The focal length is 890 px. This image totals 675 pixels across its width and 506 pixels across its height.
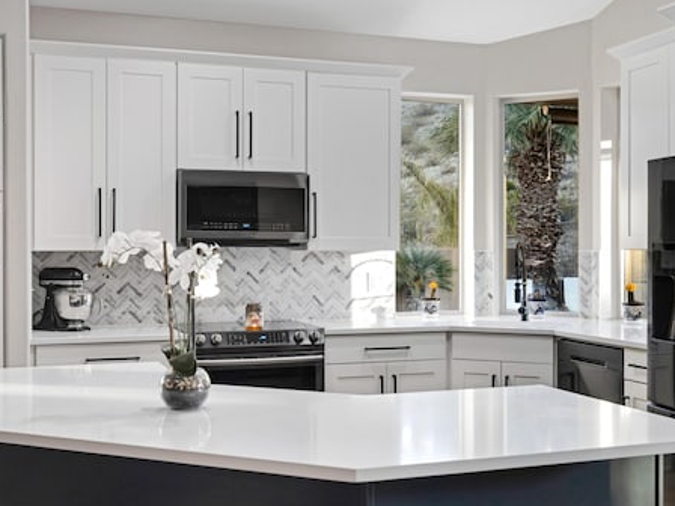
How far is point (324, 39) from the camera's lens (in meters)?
5.46

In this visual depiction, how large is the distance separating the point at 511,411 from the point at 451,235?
343 cm

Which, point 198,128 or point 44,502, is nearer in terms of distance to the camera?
point 44,502

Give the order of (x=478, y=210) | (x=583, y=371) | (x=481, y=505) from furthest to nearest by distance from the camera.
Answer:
1. (x=478, y=210)
2. (x=583, y=371)
3. (x=481, y=505)

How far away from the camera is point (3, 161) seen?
4.30 metres

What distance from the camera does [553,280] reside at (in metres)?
5.67

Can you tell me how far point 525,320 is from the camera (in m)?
5.32

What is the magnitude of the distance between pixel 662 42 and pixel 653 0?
0.58m

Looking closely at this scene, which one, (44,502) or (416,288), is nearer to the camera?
(44,502)

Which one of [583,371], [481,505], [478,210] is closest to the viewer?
[481,505]

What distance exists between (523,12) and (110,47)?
2.43 meters

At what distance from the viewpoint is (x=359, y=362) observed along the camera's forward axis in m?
4.86

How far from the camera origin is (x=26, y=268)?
434cm

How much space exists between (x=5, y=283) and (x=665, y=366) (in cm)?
302

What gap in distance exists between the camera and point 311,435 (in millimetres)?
2156

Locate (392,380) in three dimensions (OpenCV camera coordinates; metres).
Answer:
(0.30, 0.70, 4.93)

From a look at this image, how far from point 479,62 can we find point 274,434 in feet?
13.5

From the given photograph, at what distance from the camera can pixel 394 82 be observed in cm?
527

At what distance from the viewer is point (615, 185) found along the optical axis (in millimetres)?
5379

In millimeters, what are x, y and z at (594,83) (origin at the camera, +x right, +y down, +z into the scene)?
(1566, -1033, 5427)

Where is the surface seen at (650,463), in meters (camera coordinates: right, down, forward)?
(0.81, 0.55, 2.31)

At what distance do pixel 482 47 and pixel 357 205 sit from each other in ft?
4.85
